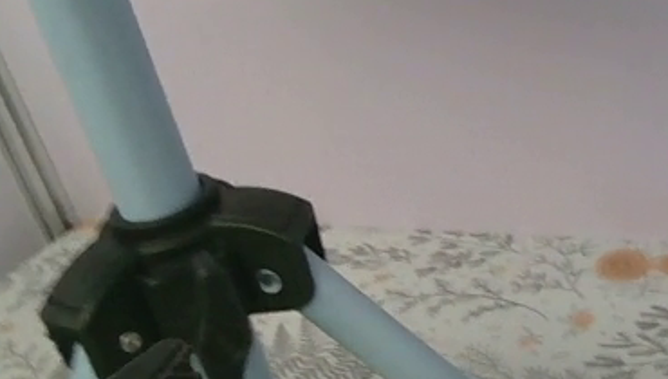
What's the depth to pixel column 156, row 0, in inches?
roughly 27.8 in
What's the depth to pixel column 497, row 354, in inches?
roughly 20.6 in
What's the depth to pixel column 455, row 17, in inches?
roughly 22.2 in
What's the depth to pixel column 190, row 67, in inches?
roughly 28.7 in
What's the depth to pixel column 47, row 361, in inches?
roughly 26.8 in
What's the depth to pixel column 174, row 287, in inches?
roughly 6.8 in
